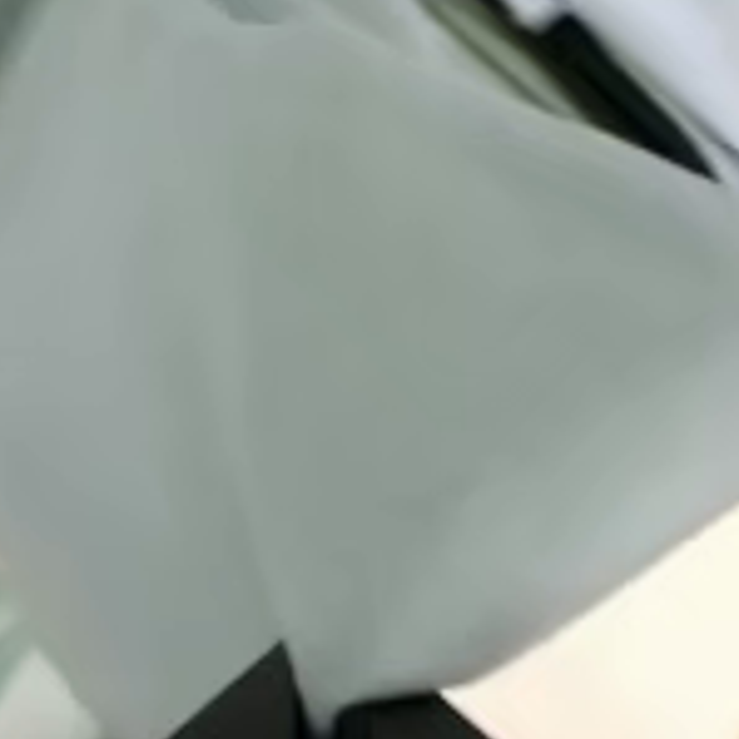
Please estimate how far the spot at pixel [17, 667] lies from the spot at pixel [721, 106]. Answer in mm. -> About 366 mm.
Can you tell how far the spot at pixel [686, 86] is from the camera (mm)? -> About 466 mm.
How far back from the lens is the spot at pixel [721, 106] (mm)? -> About 469 mm.
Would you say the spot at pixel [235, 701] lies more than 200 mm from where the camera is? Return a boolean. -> False
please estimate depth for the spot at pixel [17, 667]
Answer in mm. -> About 461 mm.
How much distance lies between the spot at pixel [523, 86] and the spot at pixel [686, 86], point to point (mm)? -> About 66 mm.
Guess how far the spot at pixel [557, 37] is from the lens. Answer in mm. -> About 455 mm.
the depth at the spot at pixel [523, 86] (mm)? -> About 455 mm.
